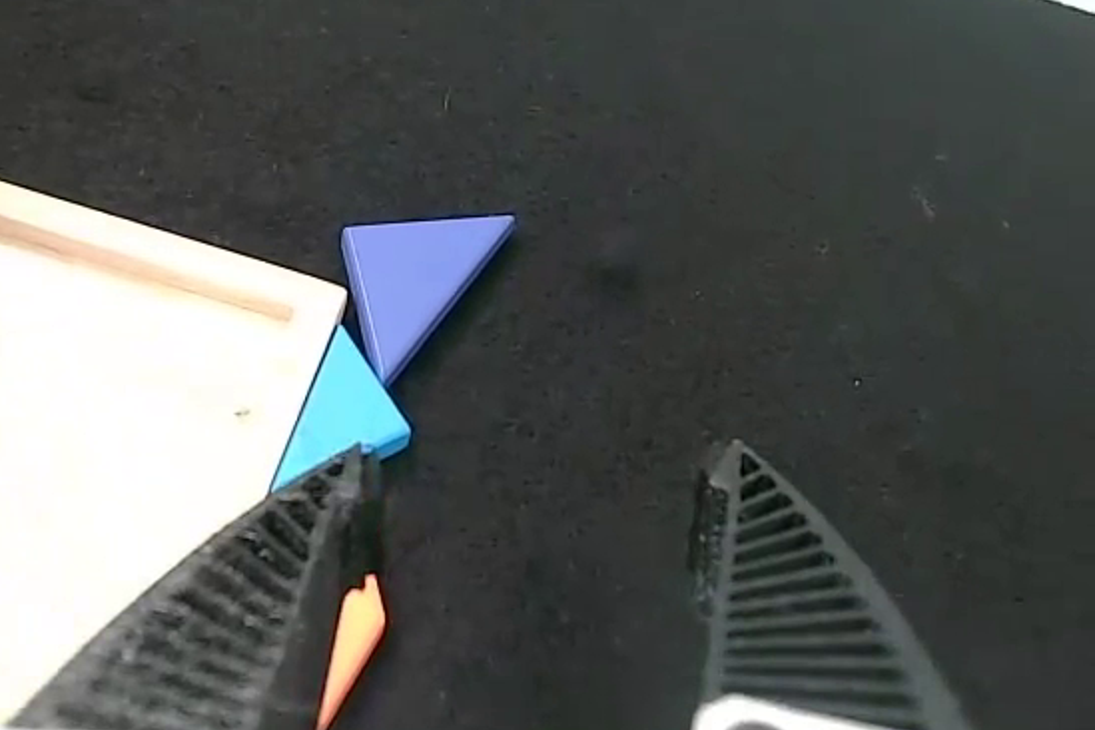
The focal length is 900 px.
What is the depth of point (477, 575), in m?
0.189
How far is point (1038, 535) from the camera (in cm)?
21.6
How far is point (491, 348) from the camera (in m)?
0.221
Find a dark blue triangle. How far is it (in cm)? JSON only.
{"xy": [417, 274], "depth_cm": 22.1}
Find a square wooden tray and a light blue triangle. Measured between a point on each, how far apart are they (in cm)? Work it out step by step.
Square wooden tray: at (98, 252), depth ~ 21.4 cm
Light blue triangle: at (342, 417), depth ~ 19.5 cm
Offset in the image plane ~ 7.0 cm
Depth offset = 21.4 - 19.5 = 1.9 cm
Straight-line distance = sqrt(offset in the image plane**2 + depth offset**2) = sqrt(7.0**2 + 1.9**2) = 7.3 cm
